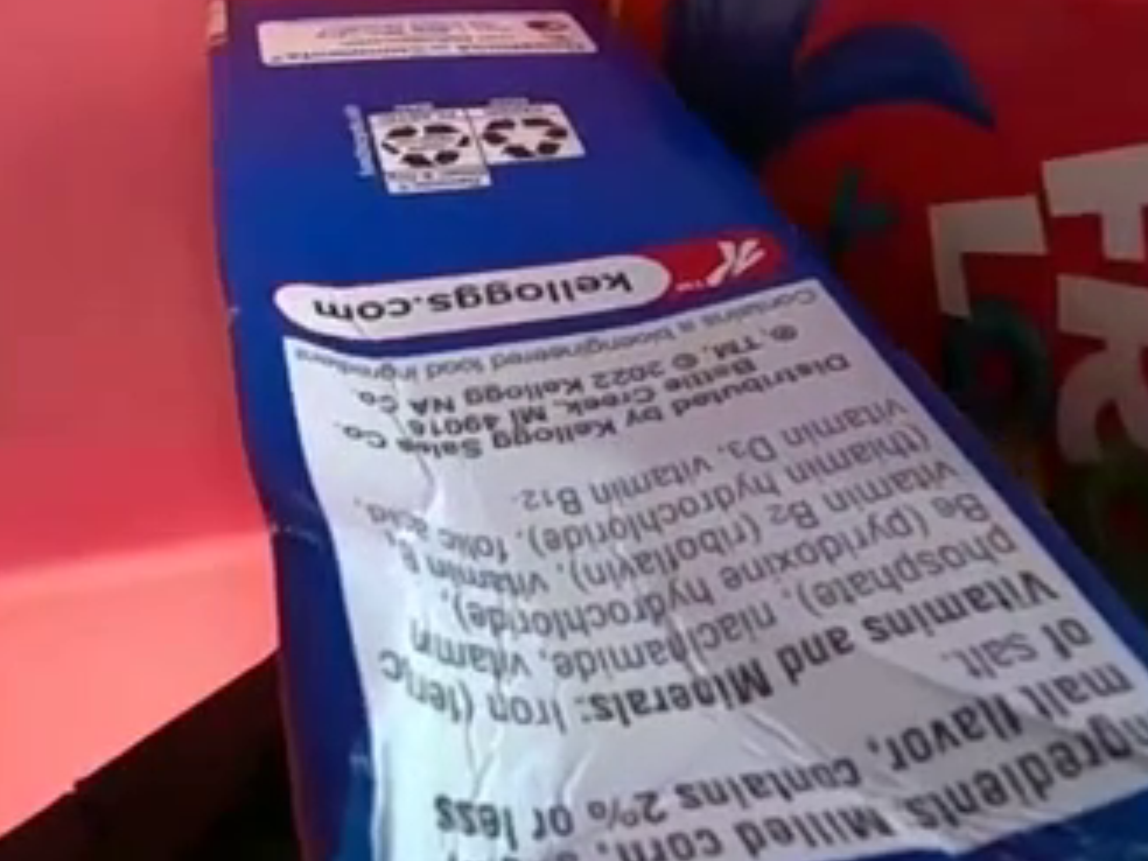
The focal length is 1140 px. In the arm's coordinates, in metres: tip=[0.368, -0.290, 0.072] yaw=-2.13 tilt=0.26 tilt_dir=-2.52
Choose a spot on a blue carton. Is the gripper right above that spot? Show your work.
Blue carton: pixel (820, 855)
Going straight down, the gripper lands at: (414, 420)
Gap right in the image ≈ -0.005 m (measured parallel to the ground, though from here the point appears right of the landing spot)
Gap up in the image ≈ 0.027 m (measured parallel to the ground, though from here the point appears below the landing spot)
Image right, in the arm's axes = (cos(yaw), sin(yaw)) = (cos(-2.13), sin(-2.13)) = (-0.531, -0.848)
Image up, in the arm's axes = (-sin(yaw), cos(yaw)) = (0.848, -0.531)
Move = gap right × image right + gap up × image up = -0.005 × (-0.531, -0.848) + 0.027 × (0.848, -0.531) = (0.026, -0.010) m
Target = tip + move = (0.368, -0.290) + (0.026, -0.010) = (0.394, -0.300) m
Distance to move = √(0.026² + (-0.010)²) = 0.028 m
Lined up (within 0.02 m)? 0.028 ≥ 0.02, so no
